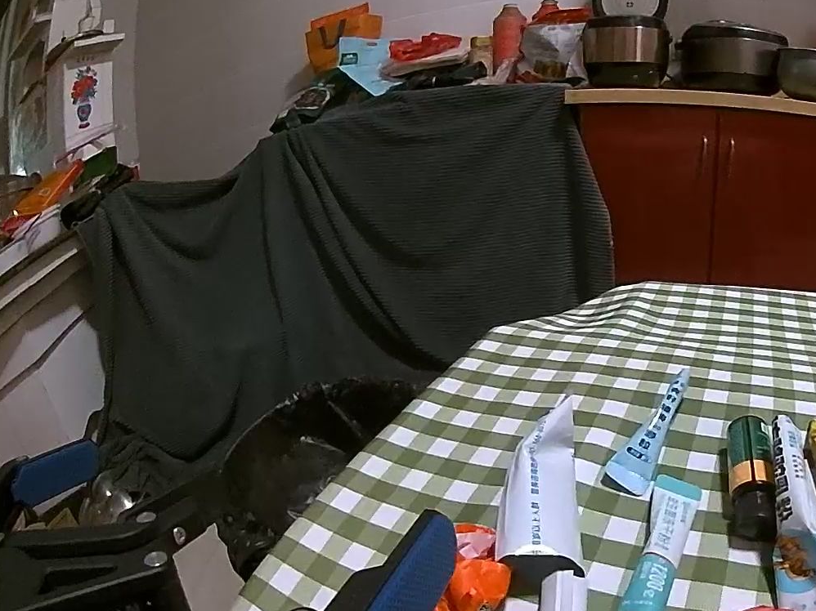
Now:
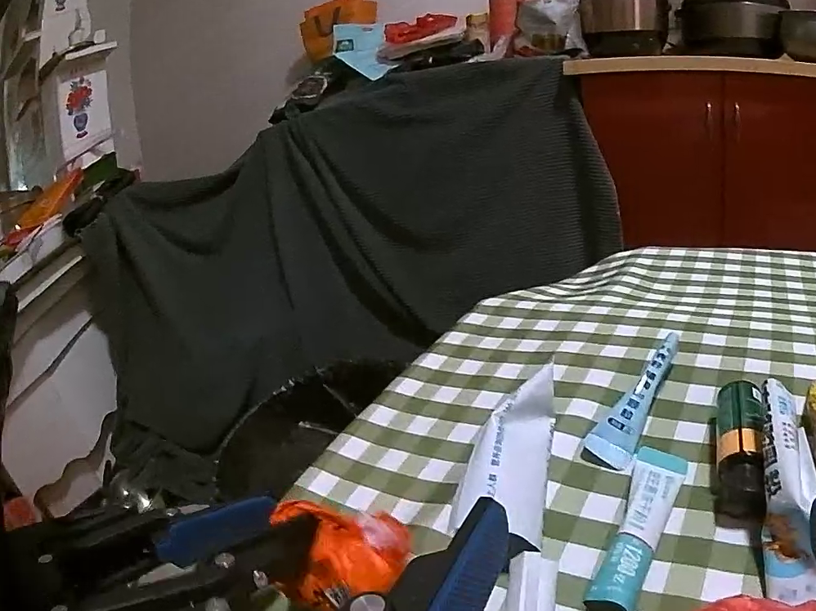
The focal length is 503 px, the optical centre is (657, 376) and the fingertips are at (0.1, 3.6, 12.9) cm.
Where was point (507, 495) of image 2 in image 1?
[546, 519]
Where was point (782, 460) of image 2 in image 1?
[793, 488]
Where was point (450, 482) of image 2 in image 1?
[477, 503]
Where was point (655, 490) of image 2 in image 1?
[674, 514]
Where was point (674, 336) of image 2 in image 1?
[685, 372]
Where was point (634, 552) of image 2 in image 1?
[661, 570]
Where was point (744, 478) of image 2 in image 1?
[756, 504]
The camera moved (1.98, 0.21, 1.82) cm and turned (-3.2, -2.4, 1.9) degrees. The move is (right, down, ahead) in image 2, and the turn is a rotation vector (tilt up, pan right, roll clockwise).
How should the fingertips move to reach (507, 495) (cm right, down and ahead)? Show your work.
In image 1: (546, 519)
Lens distortion: small
Without the rotation = (546, 519) rotated by (3.2, 2.4, -1.9) degrees = (574, 491)
Disparity in x = 574 - 507 = 67 px
Pixels from centre = 574 - 657 = -83 px
Depth = (focal length · move right - pixels from centre · move ahead) / disparity = (503 · 1.98 - (-83) · 1.82) / 67 = (995.94 - (-151.06)) / 67 = 1147 / 67 = 17.1 cm
Right of the camera ≈ -5.4 cm
Down from the camera ≈ 4.3 cm
Offset = (right, down, depth) - fingertips = (-5.4, 4.3, 17.1) - (0.1, 3.6, 12.9) = (-5.5, 0.7, 4.2) cm
If I closed now, would that point be between the fingertips? no
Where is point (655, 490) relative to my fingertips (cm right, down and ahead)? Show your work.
In image 1: (674, 514)
Lens distortion: small
Without the rotation = (674, 514) rotated by (3.2, 2.4, -1.9) degrees = (699, 484)
Disparity in x = 699 - 655 = 44 px
Pixels from centre = 699 - 657 = 42 px
Depth = (focal length · move right - pixels from centre · move ahead) / disparity = (503 · 1.98 - 42 · 1.82) / 44 = (995.94 - 76.44) / 44 = 919.5 / 44 = 20.9 cm
Right of the camera = (x - centre x) · depth / focal length = (655 - 657) · 20.9 / 503 = -0.1 cm
Down from the camera = (y - centre y) · depth / focal length = (490 - 376) · 20.9 / 503 = 4.7 cm
Offset = (right, down, depth) - fingertips = (-0.1, 4.7, 20.9) - (0.1, 3.6, 12.9) = (-0.2, 1.1, 8.0) cm
If I closed now, would that point be between the fingertips? no
